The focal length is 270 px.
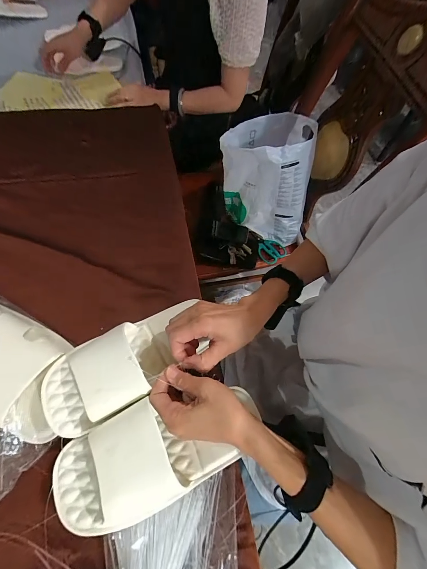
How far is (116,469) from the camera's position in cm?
27.2

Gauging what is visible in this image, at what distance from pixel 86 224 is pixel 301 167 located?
54.3 cm

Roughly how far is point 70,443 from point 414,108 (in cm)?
83.5

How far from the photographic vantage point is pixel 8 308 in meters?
0.372

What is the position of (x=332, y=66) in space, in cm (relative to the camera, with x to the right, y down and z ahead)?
(31.7, -58.1, 71.0)

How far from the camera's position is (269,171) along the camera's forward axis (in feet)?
2.280

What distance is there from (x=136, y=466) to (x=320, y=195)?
768 millimetres

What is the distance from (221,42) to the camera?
0.630m

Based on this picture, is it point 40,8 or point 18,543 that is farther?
point 40,8

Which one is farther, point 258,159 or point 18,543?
point 258,159

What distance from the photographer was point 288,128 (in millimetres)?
859

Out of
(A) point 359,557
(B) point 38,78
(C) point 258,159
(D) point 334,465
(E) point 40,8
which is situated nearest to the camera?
(A) point 359,557

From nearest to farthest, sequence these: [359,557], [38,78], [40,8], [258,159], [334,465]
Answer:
[359,557] → [334,465] → [258,159] → [38,78] → [40,8]

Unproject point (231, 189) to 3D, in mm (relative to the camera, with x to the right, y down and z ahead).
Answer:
(53, -283, 791)

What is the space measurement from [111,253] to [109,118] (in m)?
0.372

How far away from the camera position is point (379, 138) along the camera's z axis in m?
0.615

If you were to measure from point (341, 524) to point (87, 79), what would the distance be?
1.140 meters

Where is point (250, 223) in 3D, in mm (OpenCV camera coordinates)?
(117, -193, 842)

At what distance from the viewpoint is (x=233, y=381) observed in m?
0.544

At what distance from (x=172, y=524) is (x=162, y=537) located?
1.4 centimetres

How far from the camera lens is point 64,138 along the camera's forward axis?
21.32 inches

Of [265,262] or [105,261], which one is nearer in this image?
[105,261]

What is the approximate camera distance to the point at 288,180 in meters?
0.713
